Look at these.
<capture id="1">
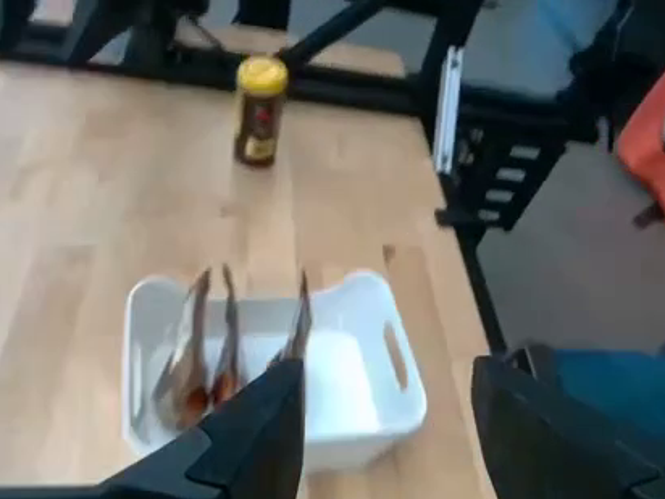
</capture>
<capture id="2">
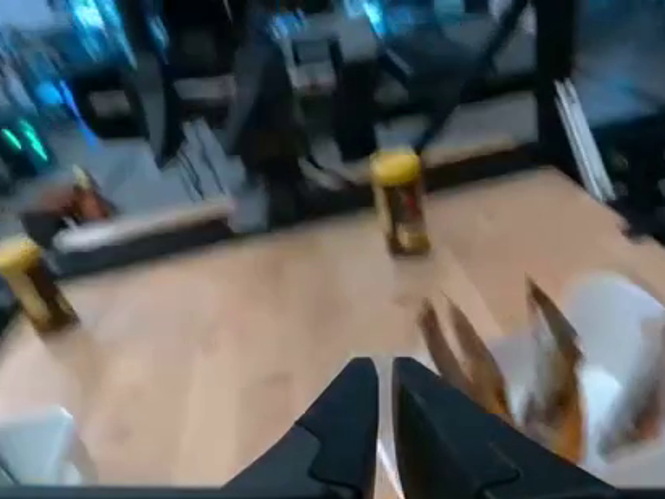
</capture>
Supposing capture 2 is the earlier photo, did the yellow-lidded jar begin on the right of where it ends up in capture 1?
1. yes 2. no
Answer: 1
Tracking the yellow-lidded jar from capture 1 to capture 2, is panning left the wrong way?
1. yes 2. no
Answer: 1
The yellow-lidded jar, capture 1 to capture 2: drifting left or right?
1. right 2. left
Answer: 1
